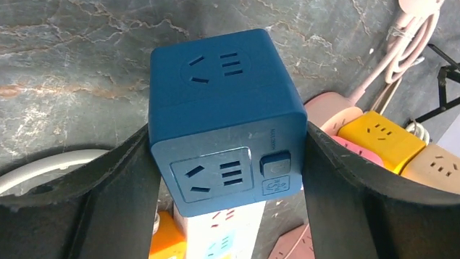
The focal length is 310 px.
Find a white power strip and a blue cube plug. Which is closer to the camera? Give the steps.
White power strip: at (221, 231), depth: about 25.7 cm
Blue cube plug: at (227, 121), depth: about 10.7 cm
Depths: 10.7 < 25.7
Closer to the camera: blue cube plug
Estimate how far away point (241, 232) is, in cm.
28.0
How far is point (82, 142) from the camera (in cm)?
17.1
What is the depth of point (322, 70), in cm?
28.2
